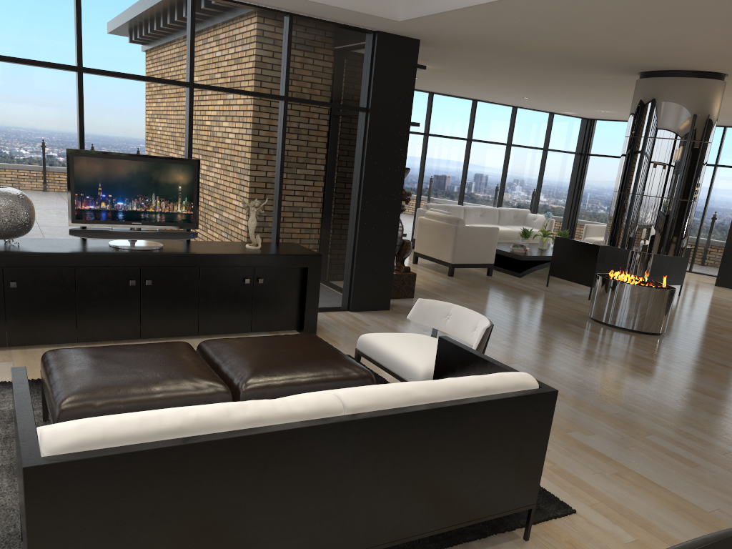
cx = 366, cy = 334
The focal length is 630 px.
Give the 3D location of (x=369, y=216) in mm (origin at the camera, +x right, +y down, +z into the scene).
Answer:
(40, -1214, 6453)

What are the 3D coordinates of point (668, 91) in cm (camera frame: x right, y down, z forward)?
(308, -249, 644)

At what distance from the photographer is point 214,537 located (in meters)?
2.06

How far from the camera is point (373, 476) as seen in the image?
91.6 inches

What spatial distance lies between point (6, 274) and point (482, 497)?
3.67 meters

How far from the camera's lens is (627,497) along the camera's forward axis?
3.41 m

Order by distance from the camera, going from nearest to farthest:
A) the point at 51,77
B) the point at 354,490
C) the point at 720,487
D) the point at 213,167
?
the point at 354,490 < the point at 720,487 < the point at 51,77 < the point at 213,167

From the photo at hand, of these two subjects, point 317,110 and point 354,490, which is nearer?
point 354,490

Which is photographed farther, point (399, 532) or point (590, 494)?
point (590, 494)

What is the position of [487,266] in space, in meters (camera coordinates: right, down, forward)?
(1.85, -1.03, 9.57)

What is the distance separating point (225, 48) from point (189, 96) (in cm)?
53

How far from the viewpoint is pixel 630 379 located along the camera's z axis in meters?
5.40

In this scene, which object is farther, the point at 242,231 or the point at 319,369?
the point at 242,231

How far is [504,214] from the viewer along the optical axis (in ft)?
40.0

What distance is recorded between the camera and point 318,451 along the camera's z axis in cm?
217

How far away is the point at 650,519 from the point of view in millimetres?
3214

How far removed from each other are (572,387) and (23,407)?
409 cm

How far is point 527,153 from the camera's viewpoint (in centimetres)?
1252

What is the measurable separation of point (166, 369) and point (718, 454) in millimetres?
3453

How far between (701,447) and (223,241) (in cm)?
411

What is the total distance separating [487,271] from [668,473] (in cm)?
619

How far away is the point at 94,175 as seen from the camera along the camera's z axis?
15.5ft

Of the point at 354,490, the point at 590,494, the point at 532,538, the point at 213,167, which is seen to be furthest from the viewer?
the point at 213,167
